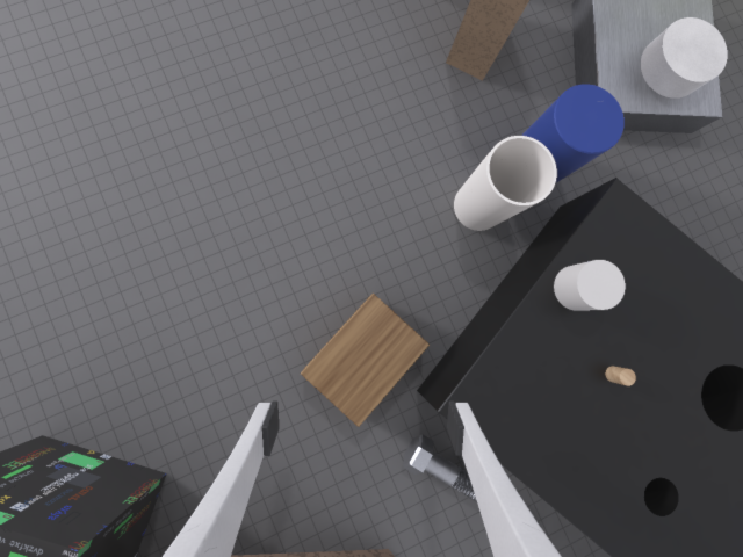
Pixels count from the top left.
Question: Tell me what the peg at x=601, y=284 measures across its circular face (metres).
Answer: 0.02

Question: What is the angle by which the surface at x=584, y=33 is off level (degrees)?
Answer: 90

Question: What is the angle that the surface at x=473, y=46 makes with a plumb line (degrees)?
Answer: 0

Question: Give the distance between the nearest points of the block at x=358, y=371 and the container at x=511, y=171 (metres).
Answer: 0.07

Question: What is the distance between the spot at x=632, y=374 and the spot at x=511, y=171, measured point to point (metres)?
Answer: 0.12

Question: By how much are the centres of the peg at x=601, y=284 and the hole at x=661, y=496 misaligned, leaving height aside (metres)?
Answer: 0.11

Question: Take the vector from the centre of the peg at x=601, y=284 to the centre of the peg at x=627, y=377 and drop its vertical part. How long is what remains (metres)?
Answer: 0.05

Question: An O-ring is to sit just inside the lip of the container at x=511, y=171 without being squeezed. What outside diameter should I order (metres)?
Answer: 0.03

